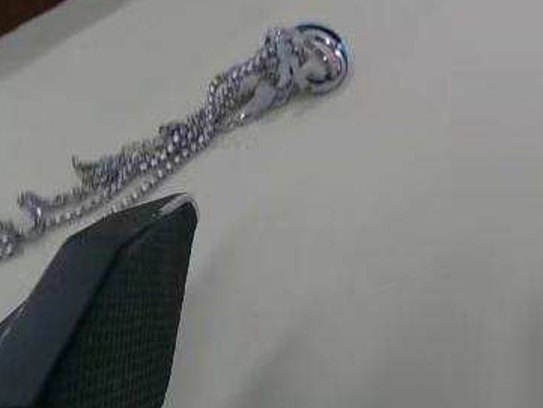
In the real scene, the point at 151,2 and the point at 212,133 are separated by 8 cm, point to point.
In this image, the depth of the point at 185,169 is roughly 16 cm.
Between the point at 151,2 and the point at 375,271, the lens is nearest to the point at 375,271.
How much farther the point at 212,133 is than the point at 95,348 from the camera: 10 cm.
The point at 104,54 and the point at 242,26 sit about 5 cm from each other.
